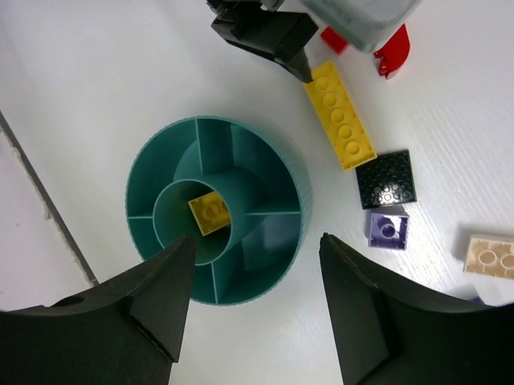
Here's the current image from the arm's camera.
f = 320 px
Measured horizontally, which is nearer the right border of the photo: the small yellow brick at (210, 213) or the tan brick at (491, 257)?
the tan brick
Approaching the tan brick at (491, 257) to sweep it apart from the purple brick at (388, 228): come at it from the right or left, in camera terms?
left
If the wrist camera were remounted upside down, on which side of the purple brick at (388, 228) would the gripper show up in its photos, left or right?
right
